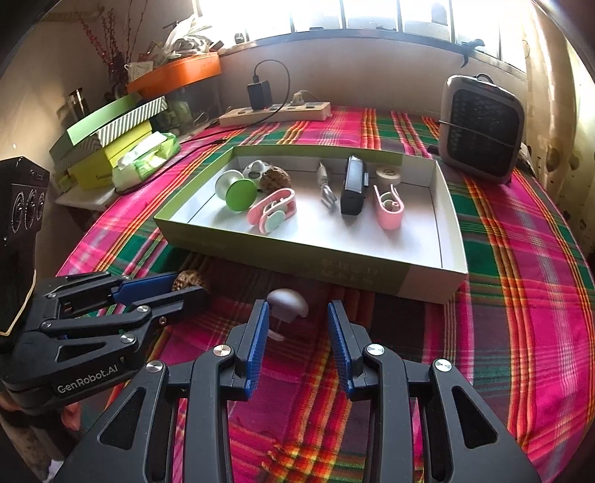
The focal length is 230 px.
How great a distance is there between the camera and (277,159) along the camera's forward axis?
25.4 centimetres

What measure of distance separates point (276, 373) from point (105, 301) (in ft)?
0.424

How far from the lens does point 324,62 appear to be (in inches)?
17.23

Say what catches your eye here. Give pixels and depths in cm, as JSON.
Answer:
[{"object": "walnut", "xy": [190, 279], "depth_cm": 14.5}, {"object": "small white mushroom-shaped knob", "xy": [286, 301], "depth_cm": 12.6}]

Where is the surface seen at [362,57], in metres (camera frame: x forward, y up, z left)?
(0.396, 0.465, -0.163)

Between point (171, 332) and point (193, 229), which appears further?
point (193, 229)

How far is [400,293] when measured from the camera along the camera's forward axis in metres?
0.134

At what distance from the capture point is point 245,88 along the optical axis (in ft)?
1.784

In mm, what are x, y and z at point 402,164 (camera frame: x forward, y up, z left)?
(207, 87, -111)

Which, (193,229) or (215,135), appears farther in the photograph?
(215,135)

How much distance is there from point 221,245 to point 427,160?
0.209 metres

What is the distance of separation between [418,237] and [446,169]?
0.499 ft

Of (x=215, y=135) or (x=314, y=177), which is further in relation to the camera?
(x=215, y=135)

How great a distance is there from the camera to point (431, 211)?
188mm

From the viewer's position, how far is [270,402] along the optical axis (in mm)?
106

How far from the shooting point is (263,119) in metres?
0.425

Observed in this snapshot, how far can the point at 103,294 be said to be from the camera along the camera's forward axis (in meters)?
0.118

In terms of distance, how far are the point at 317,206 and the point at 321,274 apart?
85 millimetres
